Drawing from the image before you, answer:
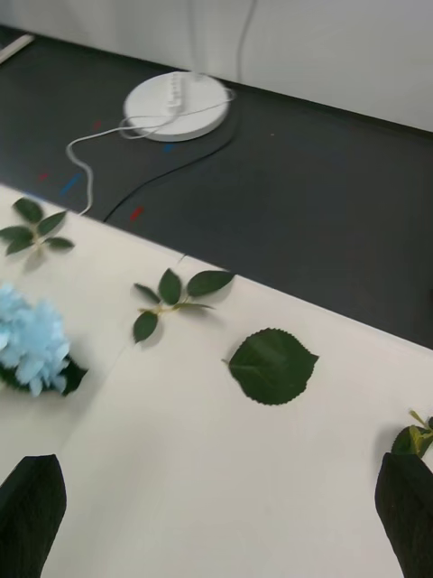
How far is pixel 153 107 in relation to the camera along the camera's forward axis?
1.850 m

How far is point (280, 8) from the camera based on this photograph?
1570mm

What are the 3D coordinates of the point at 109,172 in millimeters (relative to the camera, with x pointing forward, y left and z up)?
(1711, 495, 572)

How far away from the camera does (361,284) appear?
4.322 feet

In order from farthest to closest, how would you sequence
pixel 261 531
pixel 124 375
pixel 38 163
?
pixel 38 163 → pixel 124 375 → pixel 261 531

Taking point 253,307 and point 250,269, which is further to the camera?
point 250,269

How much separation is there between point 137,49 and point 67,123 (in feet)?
2.164

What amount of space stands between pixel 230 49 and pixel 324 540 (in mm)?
2117

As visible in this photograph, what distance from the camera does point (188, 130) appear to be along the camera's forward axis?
1.748m

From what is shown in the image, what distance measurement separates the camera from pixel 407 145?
1.675 meters

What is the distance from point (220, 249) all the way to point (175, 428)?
1085 millimetres

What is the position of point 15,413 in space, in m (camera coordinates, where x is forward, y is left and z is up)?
(0.419, 0.234, -0.147)

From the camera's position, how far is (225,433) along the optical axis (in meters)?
0.395

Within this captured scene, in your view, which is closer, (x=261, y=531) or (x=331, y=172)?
(x=261, y=531)

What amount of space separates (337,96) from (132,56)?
4.224ft

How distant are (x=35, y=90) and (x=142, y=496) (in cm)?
244.7

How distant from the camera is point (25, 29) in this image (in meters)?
2.387

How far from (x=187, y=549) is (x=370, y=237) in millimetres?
1347

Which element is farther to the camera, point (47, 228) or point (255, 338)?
point (47, 228)

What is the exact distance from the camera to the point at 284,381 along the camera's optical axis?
0.408m

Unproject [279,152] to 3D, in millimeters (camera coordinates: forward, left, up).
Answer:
(1699, -323, 664)

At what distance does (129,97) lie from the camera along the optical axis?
190.9cm

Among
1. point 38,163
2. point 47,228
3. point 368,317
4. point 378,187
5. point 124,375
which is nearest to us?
point 124,375
